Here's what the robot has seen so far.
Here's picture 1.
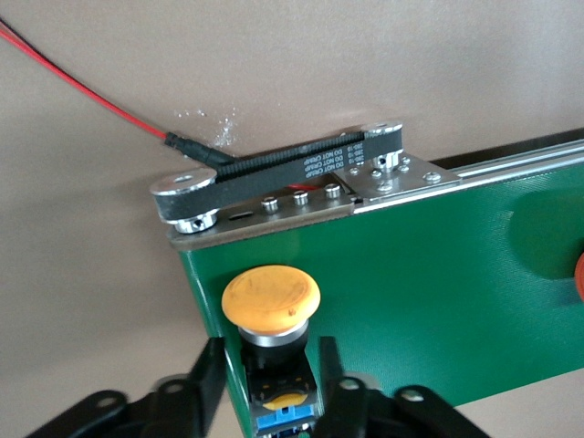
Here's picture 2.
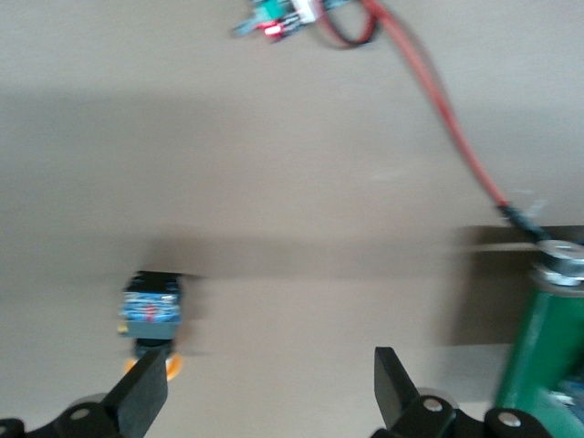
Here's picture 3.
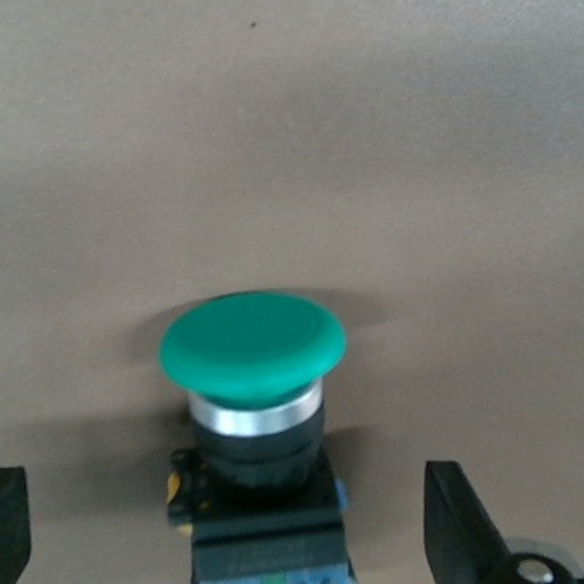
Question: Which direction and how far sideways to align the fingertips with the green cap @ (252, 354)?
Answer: right 0.6 centimeters

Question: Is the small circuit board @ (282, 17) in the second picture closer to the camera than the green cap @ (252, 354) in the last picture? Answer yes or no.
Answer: no

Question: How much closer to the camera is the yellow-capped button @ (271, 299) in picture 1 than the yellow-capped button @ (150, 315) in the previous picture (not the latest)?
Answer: 10.0 centimeters

